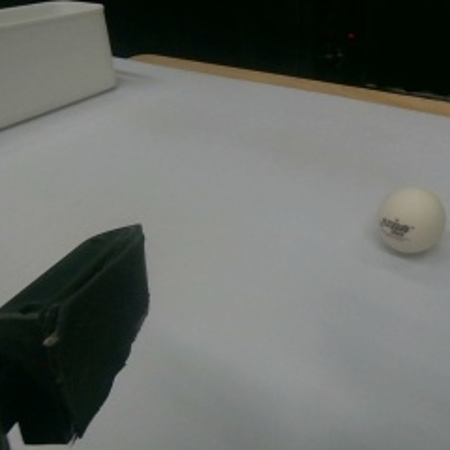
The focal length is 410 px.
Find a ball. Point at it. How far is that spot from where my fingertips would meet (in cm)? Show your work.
Where the fingertips would meet: at (310, 248), depth ~ 11.2 cm
Ball: at (411, 220), depth ~ 22.8 cm
Ahead = object depth - fingertip depth = 22.8 - 11.2 = 11.6 cm
Right of the fingertips ~ 6.6 cm
Down from the fingertips ~ -0.9 cm
Straight-line distance = sqrt(ahead**2 + right**2 + down**2) = sqrt(11.6**2 + 6.6**2 + (-0.9)**2) = 13.4 cm
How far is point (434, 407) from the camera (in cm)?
17.2
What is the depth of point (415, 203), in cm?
23.2
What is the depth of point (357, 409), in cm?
17.2
